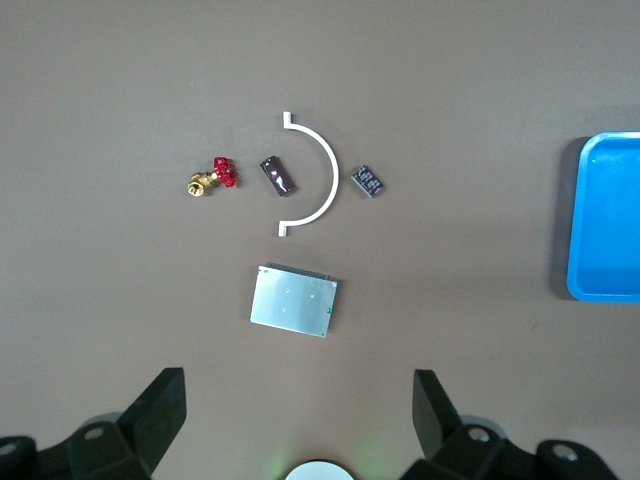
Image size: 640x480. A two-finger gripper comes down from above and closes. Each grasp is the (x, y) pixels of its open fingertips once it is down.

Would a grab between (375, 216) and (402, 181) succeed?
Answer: No

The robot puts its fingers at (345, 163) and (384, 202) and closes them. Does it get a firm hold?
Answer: Yes

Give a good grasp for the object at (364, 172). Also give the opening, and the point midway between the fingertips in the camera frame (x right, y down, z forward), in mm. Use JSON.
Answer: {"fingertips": [[356, 192], [377, 170]], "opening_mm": 50, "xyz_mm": [71, -102, 628]}

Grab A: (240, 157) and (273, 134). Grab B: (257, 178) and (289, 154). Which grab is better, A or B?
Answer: B

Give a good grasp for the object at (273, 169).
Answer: [[266, 183], [291, 168]]

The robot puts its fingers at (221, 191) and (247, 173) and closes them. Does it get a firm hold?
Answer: Yes

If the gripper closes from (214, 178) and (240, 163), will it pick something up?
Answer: Yes

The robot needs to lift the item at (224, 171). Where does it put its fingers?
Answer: [[217, 147], [238, 196]]

